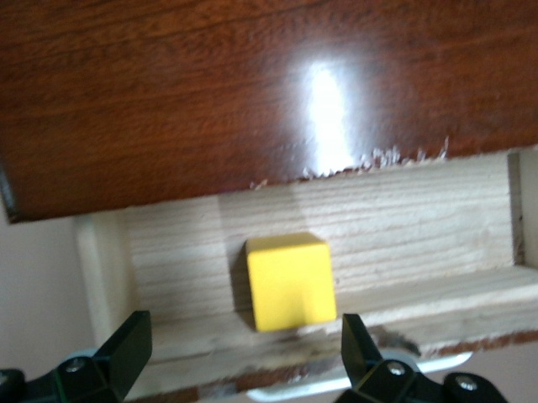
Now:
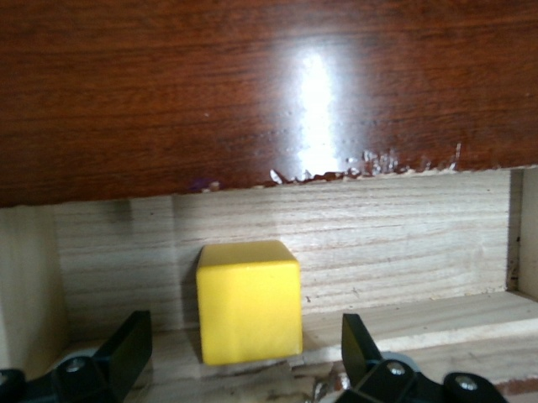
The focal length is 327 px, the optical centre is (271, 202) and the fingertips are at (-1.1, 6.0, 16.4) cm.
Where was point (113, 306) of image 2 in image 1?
[177, 293]
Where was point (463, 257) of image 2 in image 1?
[471, 237]
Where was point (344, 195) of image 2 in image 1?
[361, 189]
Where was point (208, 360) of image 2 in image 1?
[261, 327]
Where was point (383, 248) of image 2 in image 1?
[399, 233]
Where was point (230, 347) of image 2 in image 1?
[277, 317]
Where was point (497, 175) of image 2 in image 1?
[495, 163]
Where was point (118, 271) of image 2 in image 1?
[179, 265]
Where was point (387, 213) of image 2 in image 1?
[399, 202]
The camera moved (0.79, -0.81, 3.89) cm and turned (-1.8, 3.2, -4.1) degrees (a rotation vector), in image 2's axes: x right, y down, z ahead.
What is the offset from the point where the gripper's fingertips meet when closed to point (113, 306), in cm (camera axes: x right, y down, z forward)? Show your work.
In image 1: (177, 293)
Lens distortion: small
Corrected for the turn = (177, 293) rotated by (1.8, -3.2, 4.1) degrees = (152, 276)
Parallax in x = 152 - 113 = 39 px
Pixels from centre = 152 - 271 = -119 px
Depth = (focal length × move right - pixels from centre × move ahead) / parallax = (327 × 0.79 - (-119) × 3.89) / 39 = (258.33 - (-462.91)) / 39 = 721.24 / 39 = 18.5 cm
Right of the camera = (x - centre x) × depth / focal length = (113 - 271) × 18.5 / 327 = -8.9 cm
Down from the camera = (y - centre y) × depth / focal length = (306 - 202) × 18.5 / 327 = 5.9 cm
Offset = (right, down, depth) - fingertips = (-8.9, 5.9, 18.5) - (-1.1, 6.0, 16.4) = (-7.8, -0.1, 2.1) cm
Is that point where the fingertips would close? no
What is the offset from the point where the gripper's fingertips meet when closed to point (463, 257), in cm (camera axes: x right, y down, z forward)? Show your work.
In image 1: (471, 237)
Lens distortion: small
Corrected for the turn = (471, 237) rotated by (1.8, -3.2, 4.1) degrees = (444, 239)
Parallax in x = 444 - 463 = -19 px
Pixels from centre = 444 - 271 = 173 px
Depth = (focal length × move right - pixels from centre × move ahead) / parallax = (327 × 0.79 - 173 × 3.89) / (-19) = (258.33 - 672.97) / (-19) = -414.64 / (-19) = 21.8 cm
Right of the camera ≈ 13.0 cm
Down from the camera ≈ 3.7 cm
Offset = (right, down, depth) - fingertips = (13.0, 3.7, 21.8) - (-1.1, 6.0, 16.4) = (14.1, -2.3, 5.4) cm
Is that point where the fingertips would close? no
